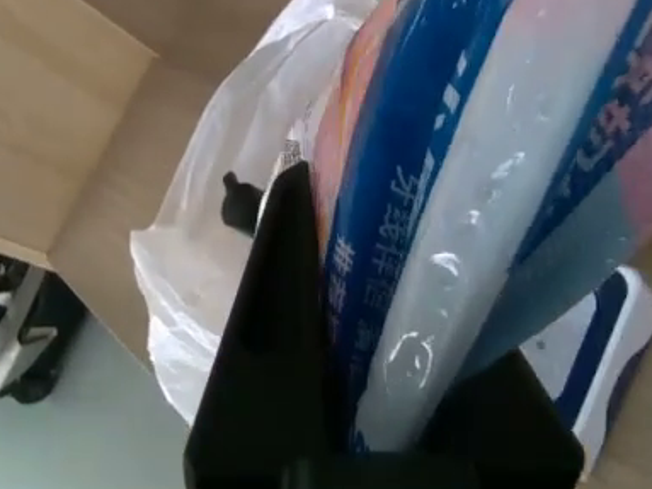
- How far is the point at <411, 382> from where the picture was taken? Answer in inches. Tell me briefly.
- About 3 in from the camera.
- How far away does the point at <2, 29> sit from the point where this was shot? Answer in inches. Tell me briefly.
- Roughly 24 in from the viewpoint.
- Estimate the camera's range to the point at <194, 217>. Answer in inches. Tell me briefly.
- I'd estimate 20 in.
- Estimate depth: the point at <257, 477>. Answer in inches. Tell me briefly.
- It's about 3 in away.
- Does the point at <608, 367> lie farther from the camera than the point at <443, 120>? True or false?
- true
- how far between the point at <608, 367> and the point at <443, 120>
Answer in inches. Tell me briefly.
- Looks like 11 in.
- Is distance camera to the point at <307, 479> smaller than 1 in? True or false?
- false
